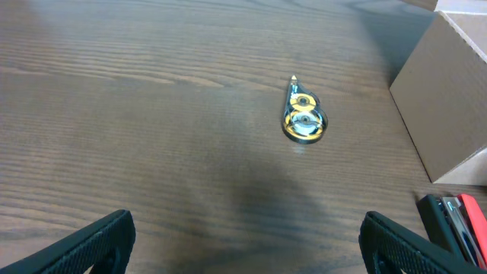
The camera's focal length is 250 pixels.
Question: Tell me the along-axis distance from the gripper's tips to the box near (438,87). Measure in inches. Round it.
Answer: 6 inches

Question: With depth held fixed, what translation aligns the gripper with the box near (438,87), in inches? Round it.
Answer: 7 inches right, 1 inch up

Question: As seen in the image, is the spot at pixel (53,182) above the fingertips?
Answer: yes

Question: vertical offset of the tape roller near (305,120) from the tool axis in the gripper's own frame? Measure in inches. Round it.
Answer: 1 inch down

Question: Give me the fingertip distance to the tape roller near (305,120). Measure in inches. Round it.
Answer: 7 inches

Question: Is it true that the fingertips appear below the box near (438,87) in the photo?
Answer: yes

